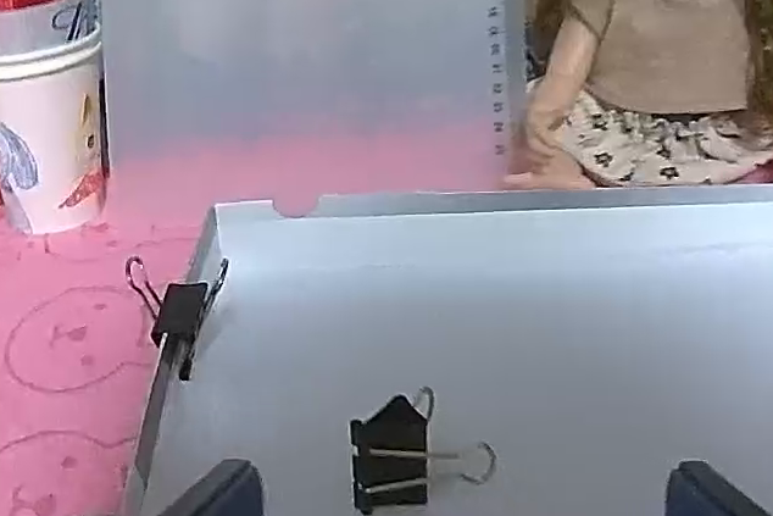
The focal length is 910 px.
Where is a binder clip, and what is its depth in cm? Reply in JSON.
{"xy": [396, 470], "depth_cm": 26.3}
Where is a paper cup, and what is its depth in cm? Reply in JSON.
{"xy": [37, 106], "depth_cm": 40.4}
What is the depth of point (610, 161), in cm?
50.7
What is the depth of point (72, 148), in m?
0.427
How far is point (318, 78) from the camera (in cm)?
46.2
